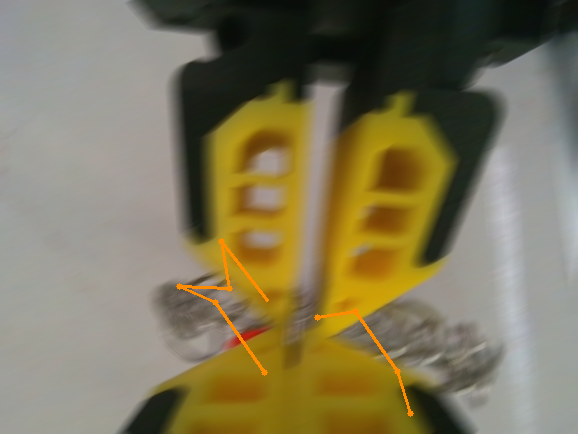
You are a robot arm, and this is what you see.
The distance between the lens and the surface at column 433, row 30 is 62 millimetres.
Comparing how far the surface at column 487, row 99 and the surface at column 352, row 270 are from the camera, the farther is the surface at column 352, row 270.
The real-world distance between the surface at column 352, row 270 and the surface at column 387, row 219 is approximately 15 millimetres.
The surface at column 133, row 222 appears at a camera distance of 294 millimetres.
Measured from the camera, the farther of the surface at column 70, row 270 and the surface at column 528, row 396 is the surface at column 70, row 270.
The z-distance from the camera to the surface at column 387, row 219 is 83 millimetres.
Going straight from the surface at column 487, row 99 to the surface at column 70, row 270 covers 325 millimetres.
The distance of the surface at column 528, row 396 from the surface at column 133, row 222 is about 302 millimetres.
